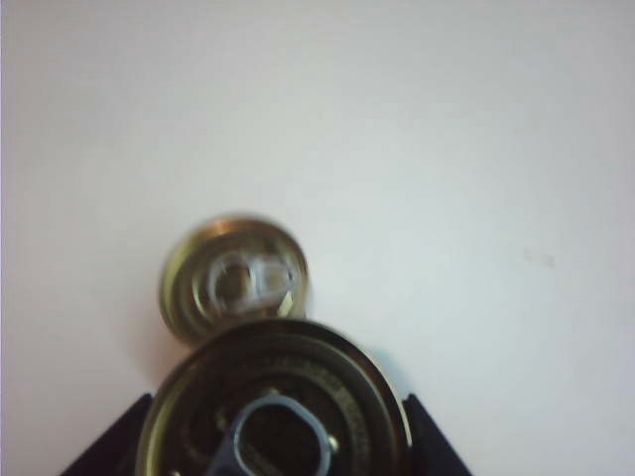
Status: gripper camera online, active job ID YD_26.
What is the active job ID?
The active job ID is YD_26.
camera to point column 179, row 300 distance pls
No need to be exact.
16 centimetres
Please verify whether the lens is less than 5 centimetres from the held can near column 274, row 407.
Nope
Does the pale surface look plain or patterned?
Mostly plain
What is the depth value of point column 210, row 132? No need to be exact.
25 centimetres
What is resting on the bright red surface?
The surface is not bright red; it is pale and whitish, with a small round can on it.
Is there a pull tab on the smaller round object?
Yes, there is
